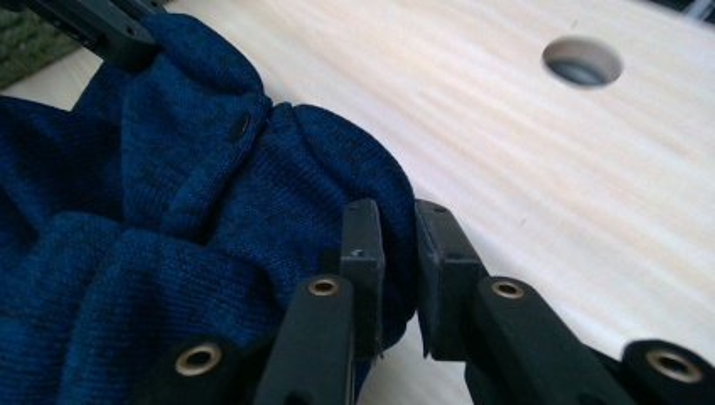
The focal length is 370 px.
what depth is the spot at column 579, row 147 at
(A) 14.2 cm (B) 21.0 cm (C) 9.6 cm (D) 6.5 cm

(B) 21.0 cm

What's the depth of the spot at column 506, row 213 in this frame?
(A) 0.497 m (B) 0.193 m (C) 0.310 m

(B) 0.193 m

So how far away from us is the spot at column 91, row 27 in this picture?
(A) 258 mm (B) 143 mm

(B) 143 mm

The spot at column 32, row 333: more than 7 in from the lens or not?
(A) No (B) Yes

(A) No

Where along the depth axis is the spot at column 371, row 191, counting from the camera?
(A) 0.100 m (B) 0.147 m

(A) 0.100 m

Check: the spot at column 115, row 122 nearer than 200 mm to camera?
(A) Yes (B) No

(A) Yes

